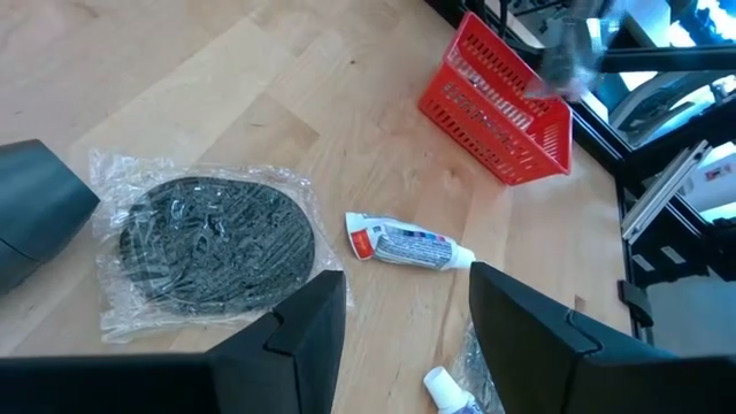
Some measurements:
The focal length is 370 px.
Question: Dragging the mouse pointer from the bagged dark disc located at (x=219, y=235) to the white toothpaste tube located at (x=386, y=239) in this image, which way would it move, left or right?
Answer: right

Question: Is it wrong to say the bagged dark disc located at (x=219, y=235) isn't to the right of the white toothpaste tube located at (x=386, y=239)?
Answer: no

